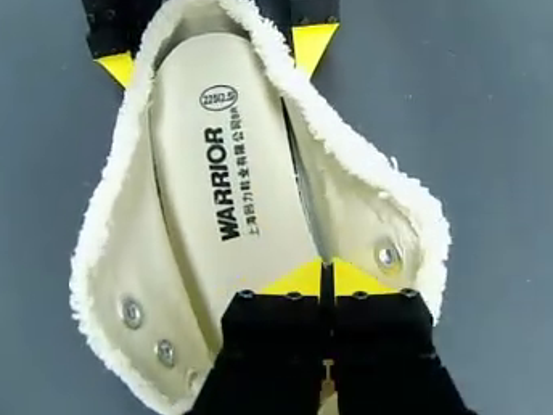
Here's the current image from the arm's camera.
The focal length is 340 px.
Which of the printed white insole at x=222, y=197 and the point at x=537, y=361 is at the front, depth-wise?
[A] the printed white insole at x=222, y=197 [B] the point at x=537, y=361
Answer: A
